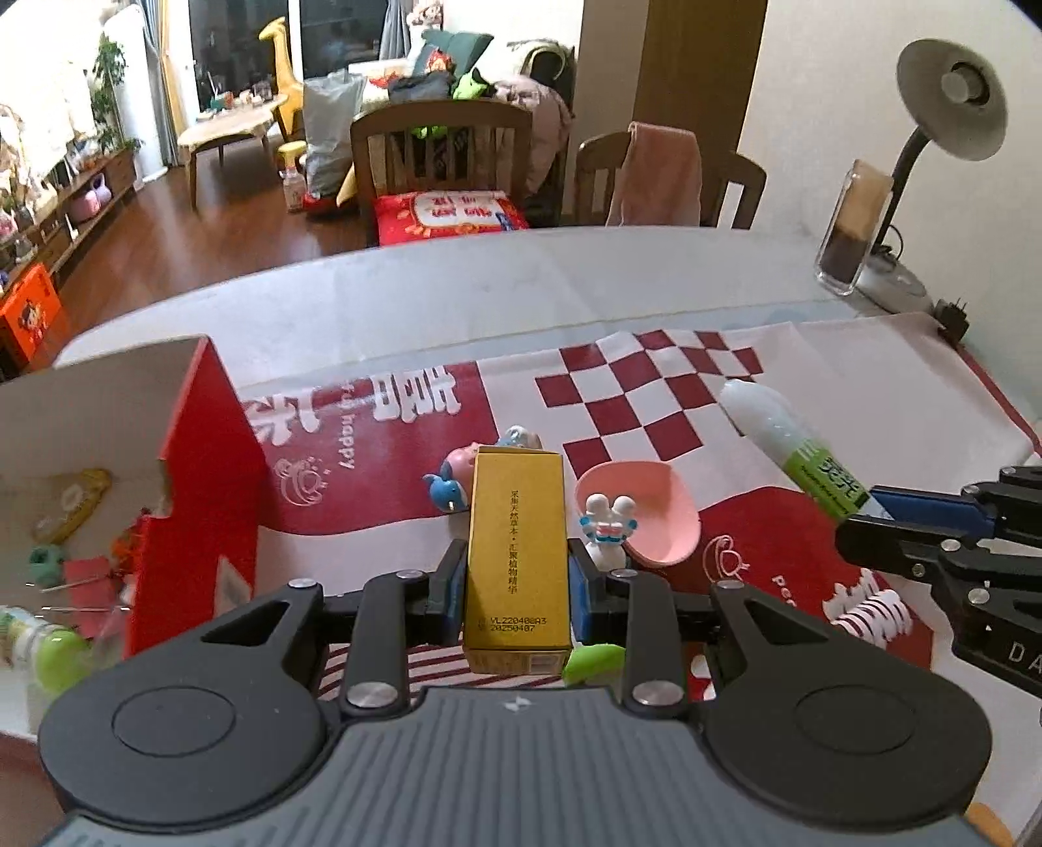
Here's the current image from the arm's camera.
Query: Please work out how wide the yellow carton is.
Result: 1.1 inches
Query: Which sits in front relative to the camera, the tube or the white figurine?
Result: The tube
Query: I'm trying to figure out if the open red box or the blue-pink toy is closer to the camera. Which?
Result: The open red box
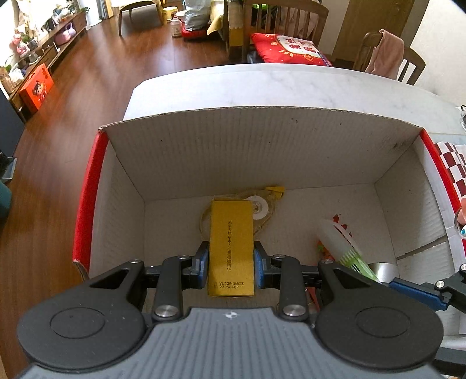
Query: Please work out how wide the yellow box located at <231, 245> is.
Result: 1.1 inches
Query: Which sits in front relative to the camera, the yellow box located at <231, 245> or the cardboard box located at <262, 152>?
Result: The yellow box
